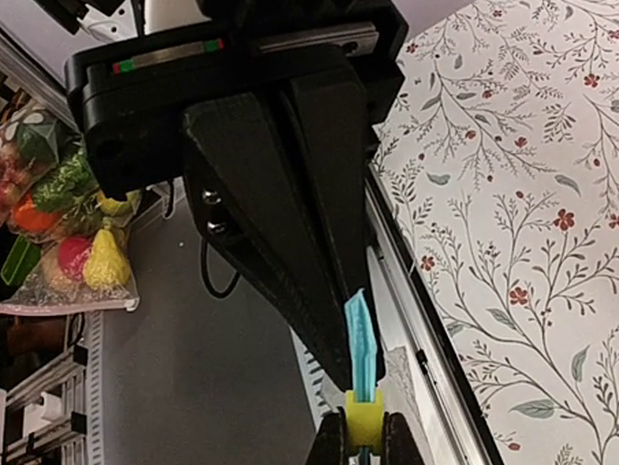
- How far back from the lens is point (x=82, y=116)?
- 108 mm.
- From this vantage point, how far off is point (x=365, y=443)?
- Approximately 87 mm.
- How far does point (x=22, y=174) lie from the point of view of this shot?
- Roughly 569 mm from the viewpoint.
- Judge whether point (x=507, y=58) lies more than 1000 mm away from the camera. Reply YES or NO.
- NO.
